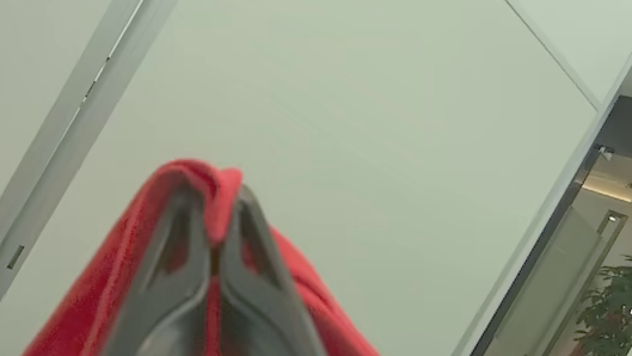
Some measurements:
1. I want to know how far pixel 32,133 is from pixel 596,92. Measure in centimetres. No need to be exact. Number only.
106
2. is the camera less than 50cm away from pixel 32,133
no
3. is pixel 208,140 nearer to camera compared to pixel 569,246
yes
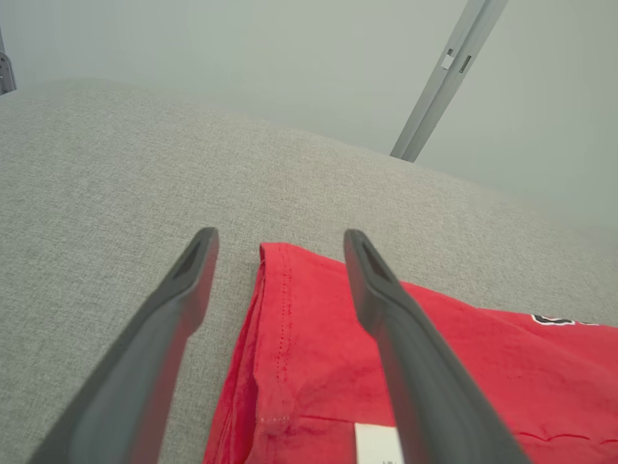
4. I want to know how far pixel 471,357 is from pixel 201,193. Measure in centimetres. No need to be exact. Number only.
23
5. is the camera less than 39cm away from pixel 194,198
yes
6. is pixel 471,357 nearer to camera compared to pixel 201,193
yes
